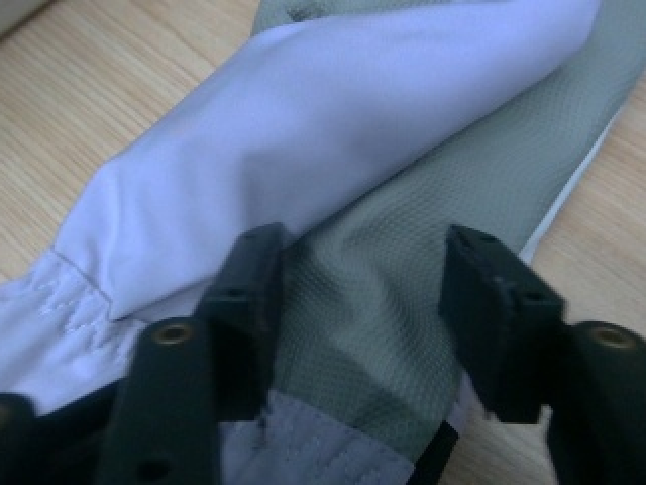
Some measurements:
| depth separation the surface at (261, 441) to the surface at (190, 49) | 7.0 centimeters |
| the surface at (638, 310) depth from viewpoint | 11.8 centimeters |
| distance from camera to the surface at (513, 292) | 6.9 centimeters |
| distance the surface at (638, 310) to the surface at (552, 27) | 7.9 centimeters |
